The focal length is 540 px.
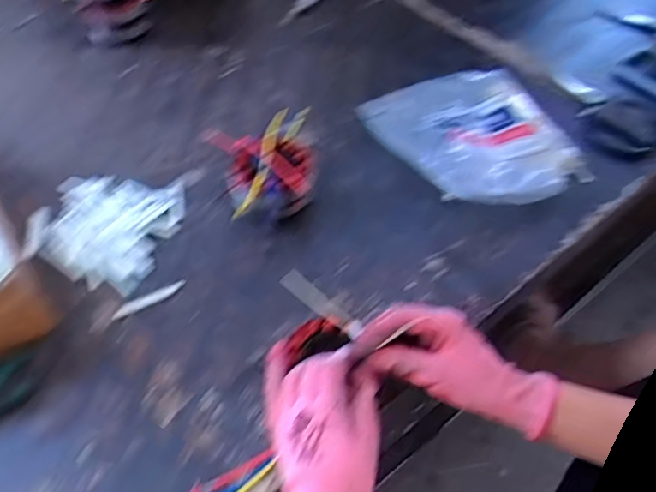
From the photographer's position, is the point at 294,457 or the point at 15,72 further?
the point at 15,72

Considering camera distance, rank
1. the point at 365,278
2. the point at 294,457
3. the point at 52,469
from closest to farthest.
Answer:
the point at 294,457 → the point at 52,469 → the point at 365,278

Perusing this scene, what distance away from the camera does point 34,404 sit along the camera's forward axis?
0.50 metres

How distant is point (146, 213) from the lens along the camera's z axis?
0.62m

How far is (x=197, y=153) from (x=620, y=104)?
54.4cm

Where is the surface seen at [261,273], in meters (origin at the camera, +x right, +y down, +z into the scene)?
(-0.070, 0.028, 0.574)

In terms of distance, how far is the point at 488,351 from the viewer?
1.428 ft

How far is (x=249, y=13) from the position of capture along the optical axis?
102.7 centimetres

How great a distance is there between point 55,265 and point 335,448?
0.37 metres

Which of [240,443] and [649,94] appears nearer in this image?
[240,443]

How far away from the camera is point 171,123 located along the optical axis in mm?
725

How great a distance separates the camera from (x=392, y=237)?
1.907ft

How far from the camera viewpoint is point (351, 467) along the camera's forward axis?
395 mm

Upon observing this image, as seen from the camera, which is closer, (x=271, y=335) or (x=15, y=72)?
(x=271, y=335)

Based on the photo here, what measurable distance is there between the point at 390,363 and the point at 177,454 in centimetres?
19.8

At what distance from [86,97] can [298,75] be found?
0.30 meters

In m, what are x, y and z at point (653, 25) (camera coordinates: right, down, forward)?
(0.481, -0.326, 0.805)

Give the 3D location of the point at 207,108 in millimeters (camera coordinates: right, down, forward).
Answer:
(-165, -188, 746)

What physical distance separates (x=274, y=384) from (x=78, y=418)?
0.614 ft

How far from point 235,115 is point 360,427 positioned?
480mm

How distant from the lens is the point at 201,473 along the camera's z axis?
450 mm

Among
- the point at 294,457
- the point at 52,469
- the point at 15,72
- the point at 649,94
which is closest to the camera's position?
the point at 294,457

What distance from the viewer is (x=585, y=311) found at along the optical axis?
107.2 cm
